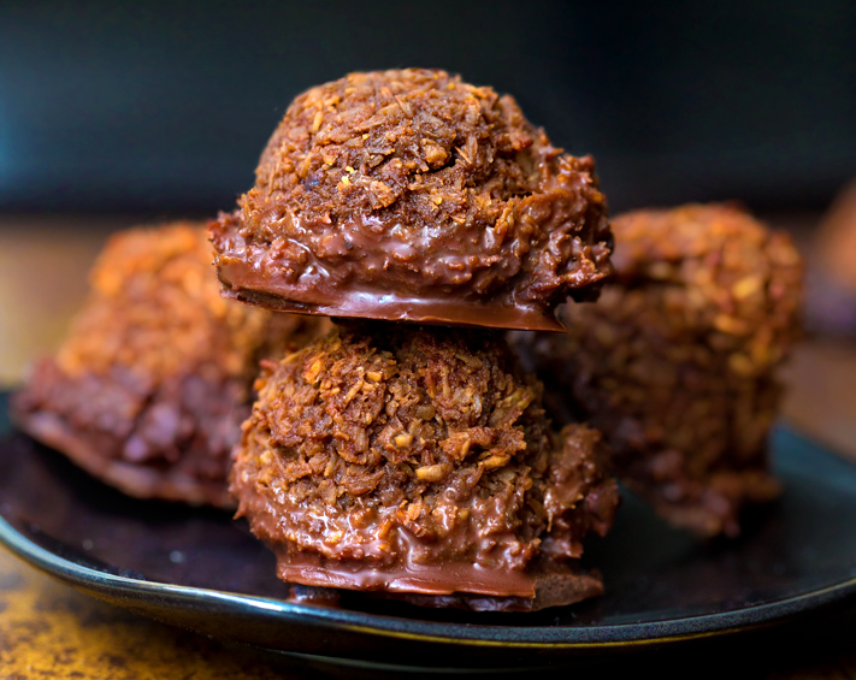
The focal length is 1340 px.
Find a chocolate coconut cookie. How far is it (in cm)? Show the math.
Location: (417, 211)
Edges: (222, 214), (604, 218)
Apparent span = √((604 - 222)² + (218 - 214)²) = 382 px
True span ≈ 4.8 cm
Depth = focal length × true span / apparent span = 1340 × 4.8 / 382 = 16.8 cm
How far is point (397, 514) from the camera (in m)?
0.17
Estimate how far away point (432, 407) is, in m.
0.18
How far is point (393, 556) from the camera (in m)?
0.17
